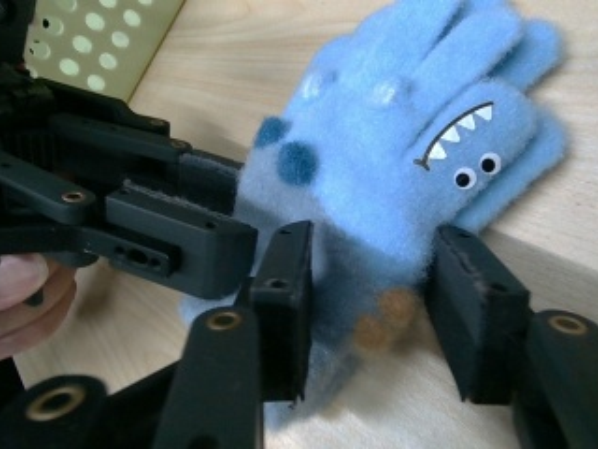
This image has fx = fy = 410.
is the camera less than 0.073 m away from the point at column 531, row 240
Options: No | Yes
No
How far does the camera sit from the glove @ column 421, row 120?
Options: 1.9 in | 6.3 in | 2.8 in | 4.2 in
4.2 in
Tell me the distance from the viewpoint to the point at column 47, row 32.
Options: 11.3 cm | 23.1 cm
23.1 cm
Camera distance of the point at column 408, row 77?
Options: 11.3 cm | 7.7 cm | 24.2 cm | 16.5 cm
11.3 cm
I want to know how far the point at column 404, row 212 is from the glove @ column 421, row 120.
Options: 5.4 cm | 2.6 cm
2.6 cm
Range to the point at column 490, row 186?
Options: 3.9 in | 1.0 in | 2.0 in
3.9 in
